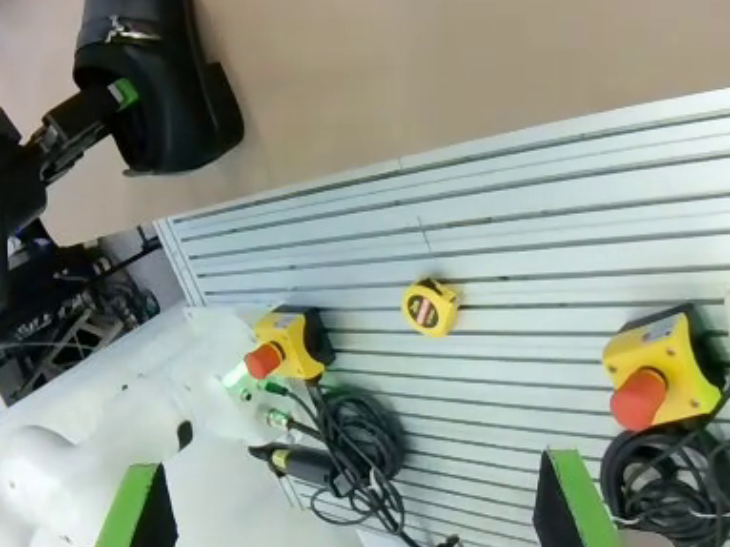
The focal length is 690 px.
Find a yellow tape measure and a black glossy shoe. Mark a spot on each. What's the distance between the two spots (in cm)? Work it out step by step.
Yellow tape measure: pixel (429, 303), depth ≈ 70.4 cm
Black glossy shoe: pixel (138, 37), depth ≈ 50.4 cm
Offset across the image ≈ 32.9 cm
Depth offset = 70.4 − 50.4 = 20.0 cm
Distance = √(offset across the image² + depth offset²) = √(32.9² + 20.0²) = 38.5 cm
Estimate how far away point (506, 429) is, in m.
0.746
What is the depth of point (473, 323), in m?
0.703
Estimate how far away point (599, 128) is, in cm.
51.1
